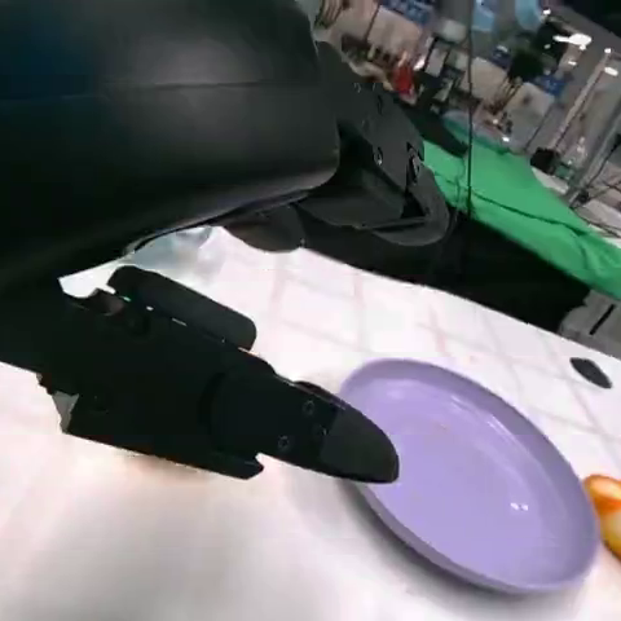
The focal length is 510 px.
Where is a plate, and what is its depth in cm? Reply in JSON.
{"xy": [484, 498], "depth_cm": 35.7}
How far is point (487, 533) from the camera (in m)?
0.33
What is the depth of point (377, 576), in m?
0.27
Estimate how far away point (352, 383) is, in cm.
37.2
